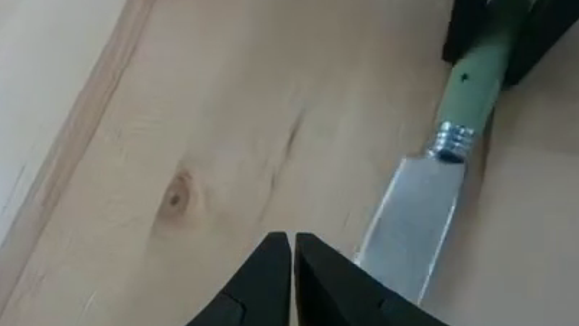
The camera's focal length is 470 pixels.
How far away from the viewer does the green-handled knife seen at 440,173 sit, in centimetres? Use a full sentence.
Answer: The camera is separated from the green-handled knife seen at 440,173 by 13.4 cm.
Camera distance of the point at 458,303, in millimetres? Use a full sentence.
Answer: The camera sees the point at 458,303 at a depth of 124 mm.
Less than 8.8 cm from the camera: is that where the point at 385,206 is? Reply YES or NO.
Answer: NO
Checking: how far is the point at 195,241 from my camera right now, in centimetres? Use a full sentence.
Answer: Along the camera's viewing axis, the point at 195,241 is 13.3 cm out.
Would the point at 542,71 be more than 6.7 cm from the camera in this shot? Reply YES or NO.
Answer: YES
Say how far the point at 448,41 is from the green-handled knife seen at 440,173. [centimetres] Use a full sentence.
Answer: The real-world distance between the point at 448,41 and the green-handled knife seen at 440,173 is approximately 4.3 cm.
